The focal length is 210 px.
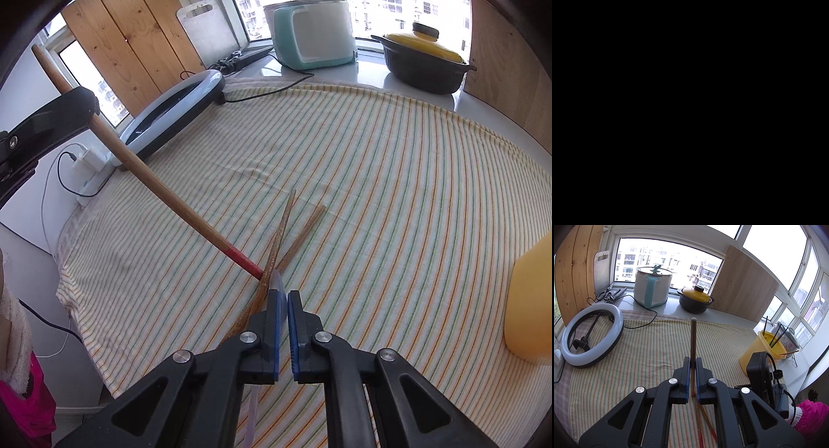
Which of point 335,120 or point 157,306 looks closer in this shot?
point 157,306

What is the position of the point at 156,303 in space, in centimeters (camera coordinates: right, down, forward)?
(-11.2, 5.9, 16.5)

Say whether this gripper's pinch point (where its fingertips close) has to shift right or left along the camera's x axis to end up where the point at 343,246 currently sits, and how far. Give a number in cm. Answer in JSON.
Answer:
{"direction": "right", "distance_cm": 4.7}

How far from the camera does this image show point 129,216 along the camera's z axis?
8.71 inches

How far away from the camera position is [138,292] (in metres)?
0.174

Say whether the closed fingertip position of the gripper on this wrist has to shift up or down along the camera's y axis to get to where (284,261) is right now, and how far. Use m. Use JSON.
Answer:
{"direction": "up", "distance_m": 0.020}

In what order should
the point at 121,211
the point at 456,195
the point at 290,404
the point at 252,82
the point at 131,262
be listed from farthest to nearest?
1. the point at 252,82
2. the point at 121,211
3. the point at 131,262
4. the point at 456,195
5. the point at 290,404

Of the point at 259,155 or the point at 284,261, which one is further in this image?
the point at 259,155

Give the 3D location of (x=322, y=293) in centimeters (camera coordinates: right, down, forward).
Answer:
(3.0, 3.8, 14.0)

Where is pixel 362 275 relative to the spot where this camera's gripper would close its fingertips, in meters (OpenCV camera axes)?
(0.058, -0.011, 0.010)

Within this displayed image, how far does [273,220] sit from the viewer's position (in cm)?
17.3

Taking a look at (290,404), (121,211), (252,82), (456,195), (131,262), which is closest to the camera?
(290,404)

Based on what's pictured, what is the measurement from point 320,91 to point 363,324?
292mm

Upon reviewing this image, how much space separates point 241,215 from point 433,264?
0.163m

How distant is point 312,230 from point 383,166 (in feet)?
0.312

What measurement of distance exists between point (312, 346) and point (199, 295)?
114mm

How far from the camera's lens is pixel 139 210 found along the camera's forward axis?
0.723 feet

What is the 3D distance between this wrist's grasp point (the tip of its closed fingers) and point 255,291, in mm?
28

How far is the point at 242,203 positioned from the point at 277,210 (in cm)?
3.4

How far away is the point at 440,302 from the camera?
0.376 ft

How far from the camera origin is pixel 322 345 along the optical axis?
0.241 ft

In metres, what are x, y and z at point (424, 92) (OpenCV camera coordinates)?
(0.241, -0.241, 0.221)

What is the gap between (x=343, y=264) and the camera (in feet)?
0.476

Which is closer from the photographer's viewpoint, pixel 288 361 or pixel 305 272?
pixel 288 361

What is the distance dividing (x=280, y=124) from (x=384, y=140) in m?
0.122

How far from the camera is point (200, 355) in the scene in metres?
0.069

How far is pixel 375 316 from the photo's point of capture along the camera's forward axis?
4.91 inches
